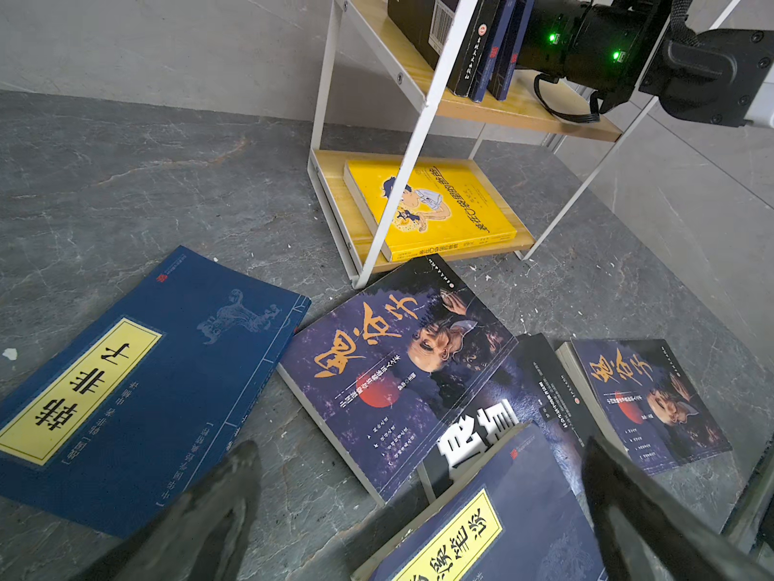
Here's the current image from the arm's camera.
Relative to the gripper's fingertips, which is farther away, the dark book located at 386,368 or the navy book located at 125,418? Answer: navy book
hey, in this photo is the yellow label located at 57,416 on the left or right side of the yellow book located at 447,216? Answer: left
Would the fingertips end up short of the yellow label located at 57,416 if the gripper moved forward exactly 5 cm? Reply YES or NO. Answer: YES.
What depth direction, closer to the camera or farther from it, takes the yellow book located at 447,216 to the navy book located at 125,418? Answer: closer
